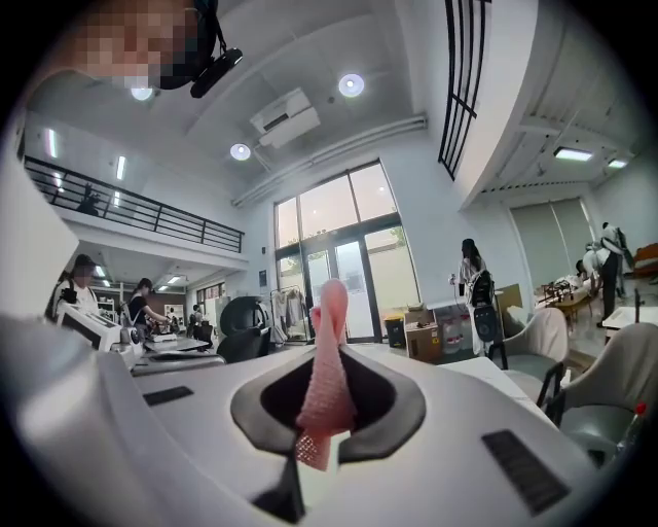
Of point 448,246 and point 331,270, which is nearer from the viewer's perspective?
point 448,246

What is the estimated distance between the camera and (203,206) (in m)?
3.64

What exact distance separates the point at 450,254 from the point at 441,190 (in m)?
1.39

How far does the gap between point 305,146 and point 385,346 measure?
576.1 centimetres

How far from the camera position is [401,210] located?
3064mm

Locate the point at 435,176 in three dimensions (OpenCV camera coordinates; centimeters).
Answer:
(227.4, -202.5, 276.5)

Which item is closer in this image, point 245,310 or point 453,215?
point 245,310

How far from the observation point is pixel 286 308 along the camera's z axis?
345.9 centimetres

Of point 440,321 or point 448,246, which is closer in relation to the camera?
point 440,321

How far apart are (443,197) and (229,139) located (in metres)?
5.69

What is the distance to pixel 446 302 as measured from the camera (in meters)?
2.29

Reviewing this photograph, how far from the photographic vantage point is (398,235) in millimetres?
3260

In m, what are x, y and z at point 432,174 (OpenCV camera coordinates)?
(2.226, -2.090, 2.800)

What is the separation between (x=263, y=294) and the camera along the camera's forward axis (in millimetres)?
4160

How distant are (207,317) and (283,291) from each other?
401.5 centimetres

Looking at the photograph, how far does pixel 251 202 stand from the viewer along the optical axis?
484.6 centimetres

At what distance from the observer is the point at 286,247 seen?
4.39 metres
